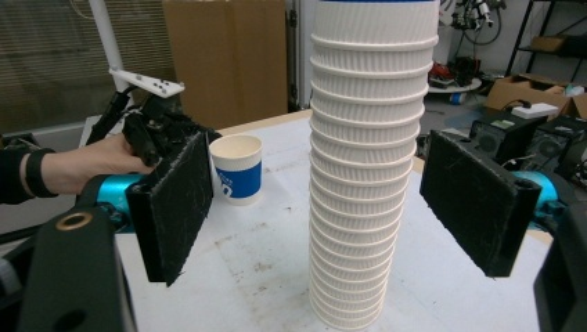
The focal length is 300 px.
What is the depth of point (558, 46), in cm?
251.4
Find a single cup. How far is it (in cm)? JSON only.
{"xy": [237, 169], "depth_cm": 42.8}
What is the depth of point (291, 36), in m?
2.179
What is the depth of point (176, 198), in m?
0.081
